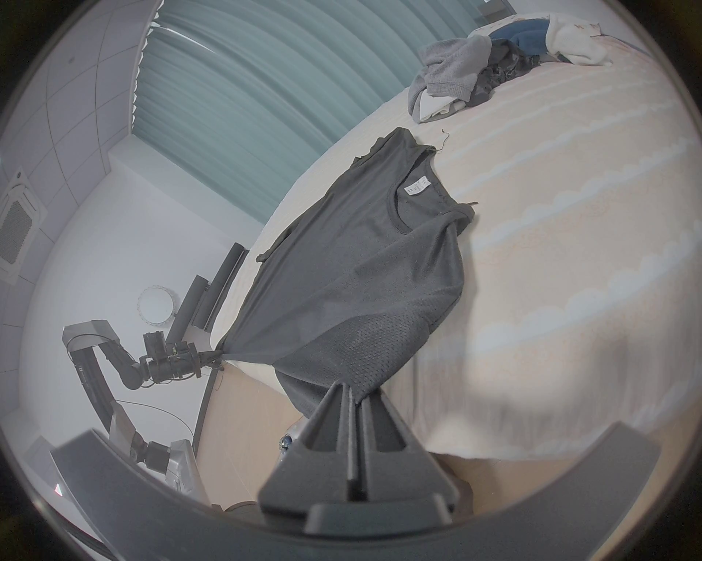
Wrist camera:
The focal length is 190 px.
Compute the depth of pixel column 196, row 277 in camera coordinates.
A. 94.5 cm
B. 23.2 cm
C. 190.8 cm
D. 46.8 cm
C
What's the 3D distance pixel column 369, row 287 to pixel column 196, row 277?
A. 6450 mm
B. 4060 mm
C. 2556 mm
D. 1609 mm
C
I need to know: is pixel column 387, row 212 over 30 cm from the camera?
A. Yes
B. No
B
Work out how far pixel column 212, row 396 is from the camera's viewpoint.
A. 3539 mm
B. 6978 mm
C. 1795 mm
C
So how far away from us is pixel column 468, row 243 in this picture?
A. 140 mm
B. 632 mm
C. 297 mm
A
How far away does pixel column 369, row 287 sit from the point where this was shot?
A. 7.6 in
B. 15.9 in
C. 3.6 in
A
